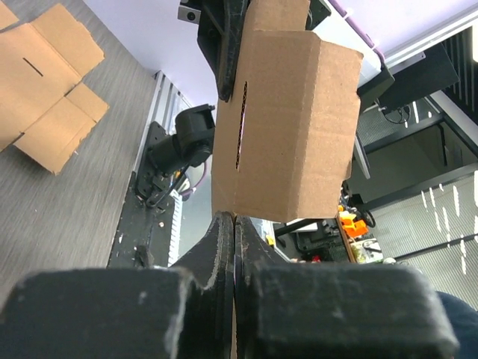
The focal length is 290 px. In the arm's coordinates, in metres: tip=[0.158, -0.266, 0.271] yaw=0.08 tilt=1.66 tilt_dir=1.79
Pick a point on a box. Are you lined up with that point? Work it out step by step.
Box: at (286, 126)
Going straight down, the gripper lands at: (233, 216)
Gap right in the image ≈ -0.029 m (measured in the arm's xy plane; from this camera angle, the point appears right of the landing spot)
Gap up in the image ≈ 0.004 m
Image right, in the arm's axes = (cos(yaw), sin(yaw)) = (cos(0.08), sin(0.08)) = (0.997, 0.080)
Image up, in the arm's axes = (-sin(yaw), cos(yaw)) = (-0.080, 0.997)
Move = gap right × image right + gap up × image up = -0.029 × (0.997, 0.080) + 0.004 × (-0.080, 0.997) = (-0.029, 0.002) m
Goal = tip + move = (0.158, -0.266) + (-0.029, 0.002) = (0.129, -0.264) m
Distance to move = √((-0.029)² + 0.002²) = 0.029 m
Lined up (within 0.02 m)? 0.029 ≥ 0.02, so no
